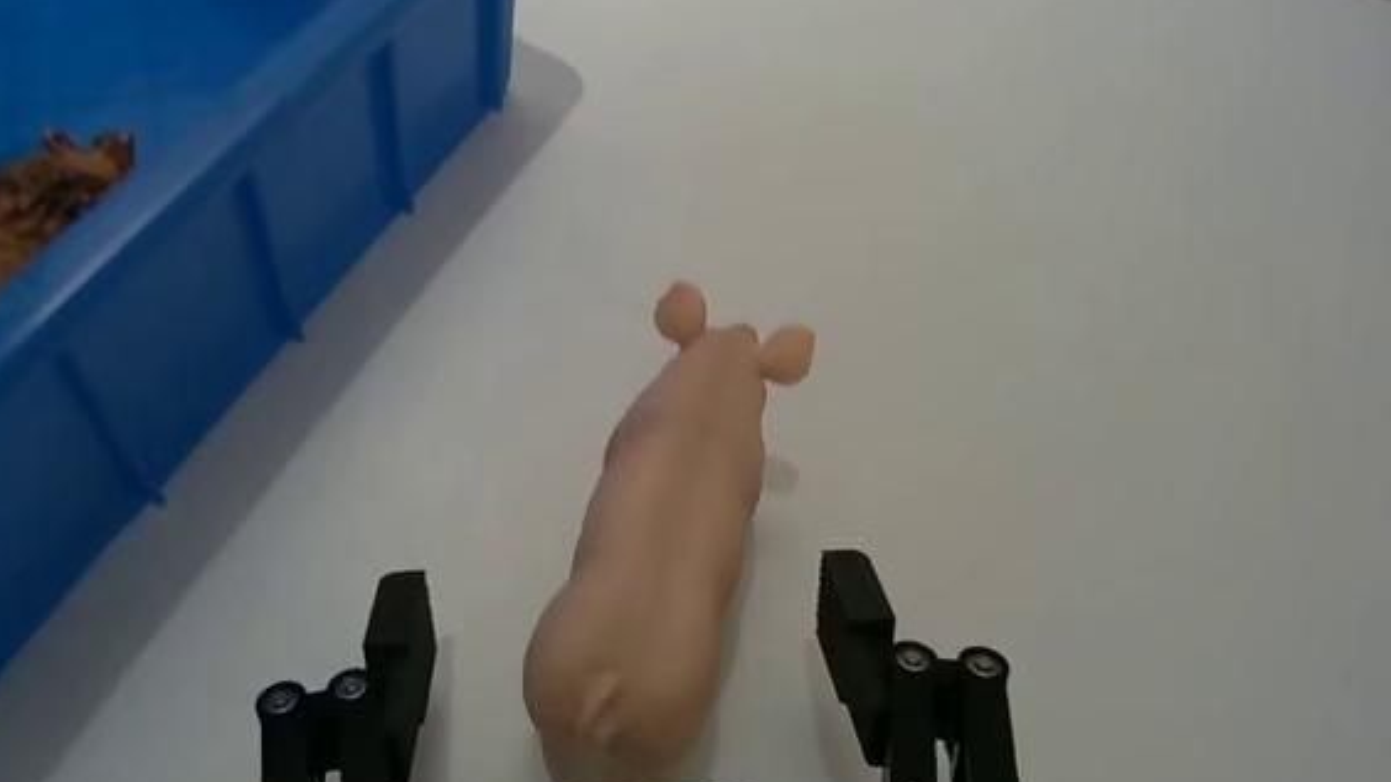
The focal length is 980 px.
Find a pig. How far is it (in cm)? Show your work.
Location: (664, 489)
Edges: (583, 521), (741, 579)
Apparent size = √((741 - 583)² + (579 - 521)²) = 168 px
Physical size ≈ 2.7 cm
Depth = focal length × physical size / apparent size = 980 × 2.7 / 168 = 15.8 cm
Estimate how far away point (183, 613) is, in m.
0.182
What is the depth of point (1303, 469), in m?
0.227
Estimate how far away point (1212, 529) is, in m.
0.215
